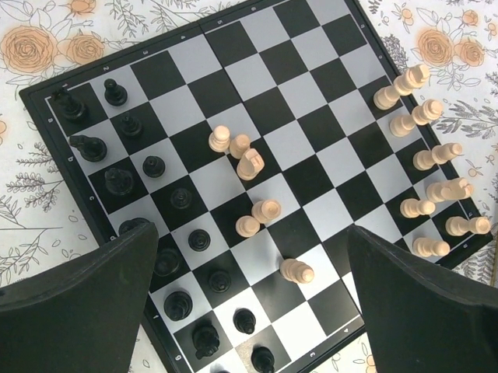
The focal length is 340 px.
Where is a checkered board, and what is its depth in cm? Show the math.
Location: (274, 70)
Endpoints: (180, 28), (349, 340)
Span in pixels = √((349 − 180)² + (340 − 28)²) = 355 px
Actual span ≈ 27.6 cm
Depth = focal length × actual span ÷ span in pixels = 340 × 27.6 ÷ 355 = 26.4 cm
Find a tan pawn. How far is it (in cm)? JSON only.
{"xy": [267, 209], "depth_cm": 22.5}
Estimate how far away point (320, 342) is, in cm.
25.0
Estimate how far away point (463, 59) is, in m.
0.33
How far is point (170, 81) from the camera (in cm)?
25.5
